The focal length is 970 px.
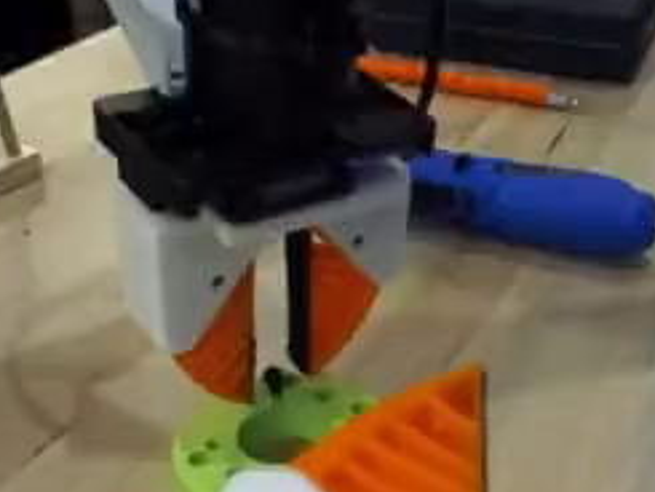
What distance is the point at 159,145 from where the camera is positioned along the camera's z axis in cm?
32.4

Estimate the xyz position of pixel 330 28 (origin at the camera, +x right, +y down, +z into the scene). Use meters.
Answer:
(0.002, -0.066, 0.311)

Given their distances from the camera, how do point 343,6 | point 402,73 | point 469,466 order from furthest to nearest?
point 402,73 > point 343,6 > point 469,466

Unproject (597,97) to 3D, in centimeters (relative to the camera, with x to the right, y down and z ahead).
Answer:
(20.9, -11.5, 74.7)

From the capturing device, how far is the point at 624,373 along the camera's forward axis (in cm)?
45.1

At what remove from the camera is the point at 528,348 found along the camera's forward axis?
0.473 meters

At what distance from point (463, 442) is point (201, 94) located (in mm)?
193

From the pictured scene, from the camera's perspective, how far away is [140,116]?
33.5cm

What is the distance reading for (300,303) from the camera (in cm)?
39.6

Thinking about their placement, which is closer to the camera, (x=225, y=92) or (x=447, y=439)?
(x=447, y=439)

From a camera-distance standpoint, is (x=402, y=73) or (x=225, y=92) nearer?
(x=225, y=92)

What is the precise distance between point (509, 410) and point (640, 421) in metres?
0.060

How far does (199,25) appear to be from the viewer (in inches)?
12.44

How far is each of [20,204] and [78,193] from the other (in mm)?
34

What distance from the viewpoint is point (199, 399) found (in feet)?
1.483

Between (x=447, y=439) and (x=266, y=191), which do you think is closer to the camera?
(x=447, y=439)

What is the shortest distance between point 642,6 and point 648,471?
490mm

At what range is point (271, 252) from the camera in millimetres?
562

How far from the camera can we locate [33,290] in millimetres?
542

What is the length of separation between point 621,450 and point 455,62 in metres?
0.476

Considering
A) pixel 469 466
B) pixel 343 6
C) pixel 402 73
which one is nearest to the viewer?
pixel 469 466

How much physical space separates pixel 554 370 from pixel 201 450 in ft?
0.564

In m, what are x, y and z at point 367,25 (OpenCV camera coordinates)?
(0.036, -0.180, 0.831)
